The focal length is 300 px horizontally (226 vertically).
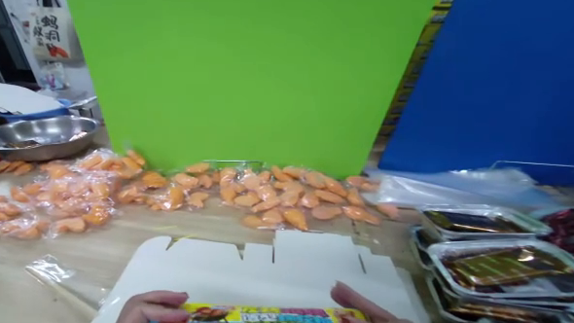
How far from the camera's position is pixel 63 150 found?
2.454 ft

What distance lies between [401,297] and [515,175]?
61.1cm

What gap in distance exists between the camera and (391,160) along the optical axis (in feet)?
2.96

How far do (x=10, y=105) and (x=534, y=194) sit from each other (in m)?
1.49

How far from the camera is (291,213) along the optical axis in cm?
62.3

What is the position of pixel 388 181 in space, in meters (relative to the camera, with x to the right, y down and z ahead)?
(0.205, 0.061, 0.751)

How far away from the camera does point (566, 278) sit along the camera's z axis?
0.45m

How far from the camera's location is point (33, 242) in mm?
466

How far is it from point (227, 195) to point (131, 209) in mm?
223

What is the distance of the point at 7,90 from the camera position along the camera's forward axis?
2.966 feet

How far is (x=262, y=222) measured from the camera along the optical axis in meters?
0.60

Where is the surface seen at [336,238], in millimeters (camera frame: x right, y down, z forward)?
(82, 185, 582)

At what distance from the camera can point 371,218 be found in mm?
680

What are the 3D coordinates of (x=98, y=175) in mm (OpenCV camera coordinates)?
(-402, 38, 579)

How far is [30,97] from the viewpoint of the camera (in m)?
0.96
